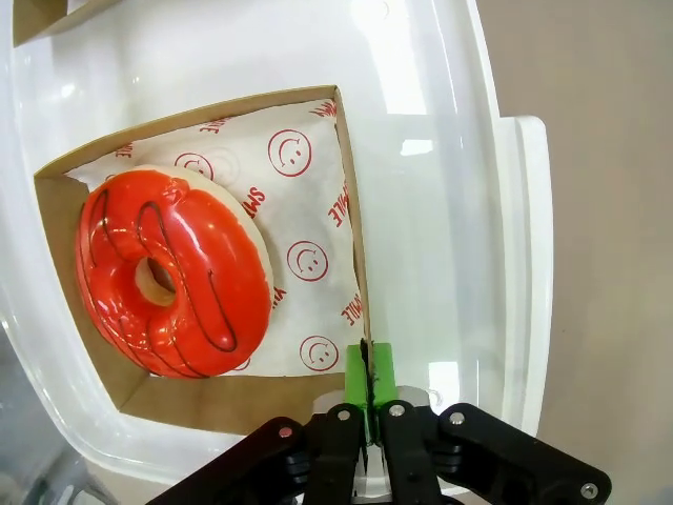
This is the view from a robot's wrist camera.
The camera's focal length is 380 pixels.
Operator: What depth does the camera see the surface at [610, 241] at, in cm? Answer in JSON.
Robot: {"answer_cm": 14.3}
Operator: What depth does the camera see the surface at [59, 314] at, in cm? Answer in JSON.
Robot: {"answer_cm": 19.2}
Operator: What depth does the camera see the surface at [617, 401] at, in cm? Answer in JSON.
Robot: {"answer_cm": 16.9}
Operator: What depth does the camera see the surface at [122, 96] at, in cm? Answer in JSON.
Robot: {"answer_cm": 14.3}
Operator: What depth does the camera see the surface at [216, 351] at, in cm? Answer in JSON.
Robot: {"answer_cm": 13.9}
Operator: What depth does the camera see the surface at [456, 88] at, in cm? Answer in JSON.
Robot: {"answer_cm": 12.4}
